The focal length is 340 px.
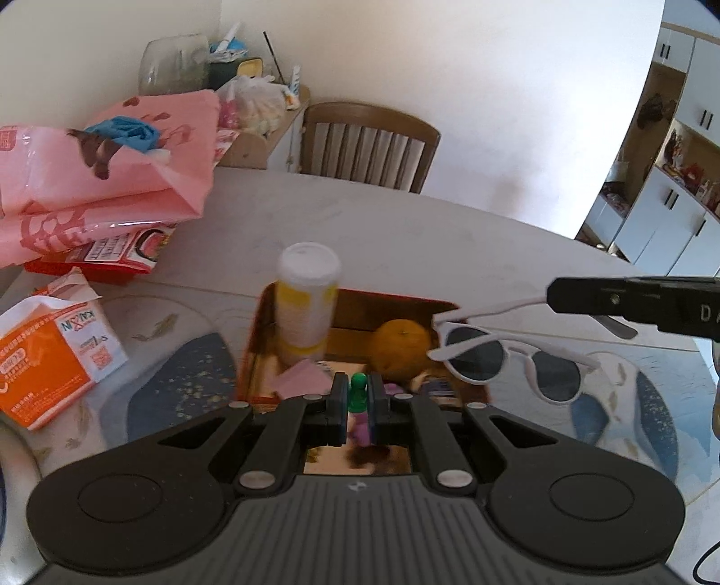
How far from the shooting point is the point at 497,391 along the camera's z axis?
0.317m

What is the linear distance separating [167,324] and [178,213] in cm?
11.9

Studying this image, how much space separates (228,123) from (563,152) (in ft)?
4.044

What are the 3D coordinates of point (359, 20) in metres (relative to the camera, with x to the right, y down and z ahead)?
(0.009, -0.884, 0.795)

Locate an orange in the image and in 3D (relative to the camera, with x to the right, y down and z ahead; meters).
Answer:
(402,344), at (0.036, 0.035, 0.264)

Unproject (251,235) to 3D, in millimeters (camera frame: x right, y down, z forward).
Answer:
(-138, -85, 424)

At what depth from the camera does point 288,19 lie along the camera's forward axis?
78.0 centimetres

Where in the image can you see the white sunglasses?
(504, 356)

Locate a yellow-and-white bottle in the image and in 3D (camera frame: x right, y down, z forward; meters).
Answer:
[307,302], at (-0.034, 0.001, 0.230)

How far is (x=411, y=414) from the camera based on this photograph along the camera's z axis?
0.315 feet

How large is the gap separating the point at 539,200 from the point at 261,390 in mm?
1390

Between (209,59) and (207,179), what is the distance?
23.31 inches

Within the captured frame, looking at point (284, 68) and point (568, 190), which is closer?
point (284, 68)

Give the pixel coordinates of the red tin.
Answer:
(443, 306)

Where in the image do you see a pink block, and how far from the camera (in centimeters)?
[303,380], 25.9 centimeters

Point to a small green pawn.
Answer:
[358,392]

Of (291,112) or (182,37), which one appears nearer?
(182,37)

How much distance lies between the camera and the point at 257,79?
0.562 meters

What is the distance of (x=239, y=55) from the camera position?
662mm

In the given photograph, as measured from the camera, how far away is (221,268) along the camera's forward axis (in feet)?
1.215

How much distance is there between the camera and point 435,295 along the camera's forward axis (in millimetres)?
404

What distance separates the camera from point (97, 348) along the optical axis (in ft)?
0.704

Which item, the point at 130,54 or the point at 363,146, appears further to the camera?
the point at 363,146
